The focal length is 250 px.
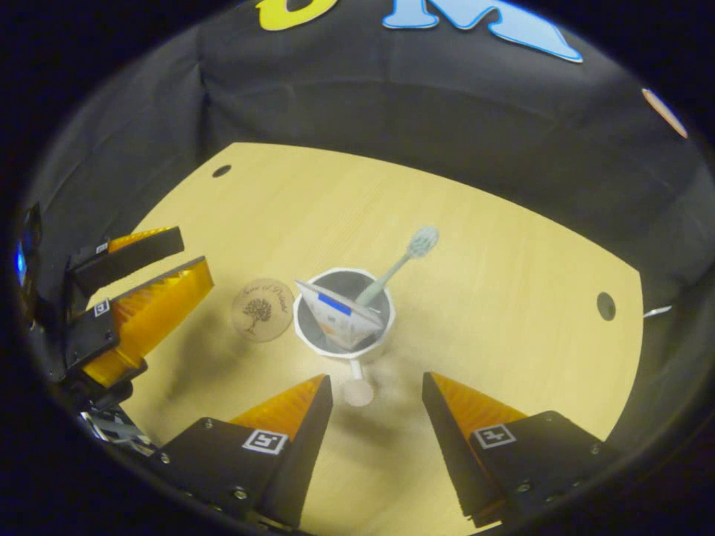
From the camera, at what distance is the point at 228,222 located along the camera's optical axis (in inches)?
16.10

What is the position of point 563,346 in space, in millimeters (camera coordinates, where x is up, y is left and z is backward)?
(-119, -274, -214)

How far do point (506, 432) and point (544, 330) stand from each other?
0.26 metres

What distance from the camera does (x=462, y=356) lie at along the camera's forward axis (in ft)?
0.80

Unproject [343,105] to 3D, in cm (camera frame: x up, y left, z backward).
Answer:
(43.5, 4.2, -44.0)

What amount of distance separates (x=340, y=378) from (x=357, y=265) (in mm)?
171

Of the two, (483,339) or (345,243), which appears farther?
(345,243)

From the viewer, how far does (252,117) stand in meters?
0.52

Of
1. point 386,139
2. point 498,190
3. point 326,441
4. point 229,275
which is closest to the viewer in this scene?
point 326,441

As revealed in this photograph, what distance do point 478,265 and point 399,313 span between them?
138mm

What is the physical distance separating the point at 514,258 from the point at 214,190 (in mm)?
647

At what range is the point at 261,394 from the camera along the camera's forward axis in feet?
0.80

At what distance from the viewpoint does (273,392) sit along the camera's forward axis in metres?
0.24

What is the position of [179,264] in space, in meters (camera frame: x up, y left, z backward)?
(0.010, 0.344, -0.365)

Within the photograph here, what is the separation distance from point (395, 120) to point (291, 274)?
0.41 metres

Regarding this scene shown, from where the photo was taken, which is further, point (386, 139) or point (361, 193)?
point (386, 139)

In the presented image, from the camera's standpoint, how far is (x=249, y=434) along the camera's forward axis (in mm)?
64

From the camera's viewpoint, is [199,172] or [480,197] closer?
[480,197]

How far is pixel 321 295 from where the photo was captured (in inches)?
4.63

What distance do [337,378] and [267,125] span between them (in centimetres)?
71.9

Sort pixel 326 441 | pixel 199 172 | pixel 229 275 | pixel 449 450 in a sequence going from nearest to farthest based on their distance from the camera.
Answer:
1. pixel 449 450
2. pixel 326 441
3. pixel 229 275
4. pixel 199 172

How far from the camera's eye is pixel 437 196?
390 mm

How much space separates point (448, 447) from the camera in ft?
0.25
